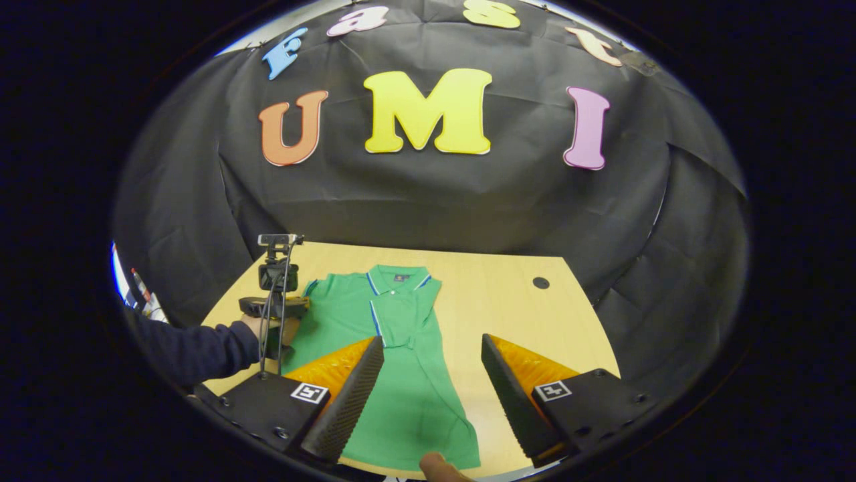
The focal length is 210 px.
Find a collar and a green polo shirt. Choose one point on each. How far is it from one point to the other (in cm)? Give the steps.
Collar: pixel (417, 272), depth ≈ 62.4 cm
Green polo shirt: pixel (370, 303), depth ≈ 50.7 cm
Gap across the image ≈ 13.8 cm
Depth gap = 62.4 − 50.7 = 11.7 cm
Straight-line distance = √(gap across the image² + depth gap²) = √(13.8² + 11.7²) = 18.1 cm
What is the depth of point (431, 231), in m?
0.701
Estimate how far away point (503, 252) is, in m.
0.729
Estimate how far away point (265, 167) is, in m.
0.579
